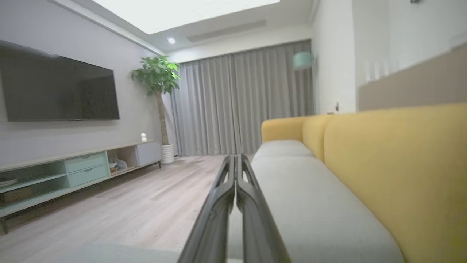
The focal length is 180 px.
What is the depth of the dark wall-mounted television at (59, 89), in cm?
195.8
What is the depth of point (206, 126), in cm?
386.2
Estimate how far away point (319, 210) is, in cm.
61.6
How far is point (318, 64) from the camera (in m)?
2.800
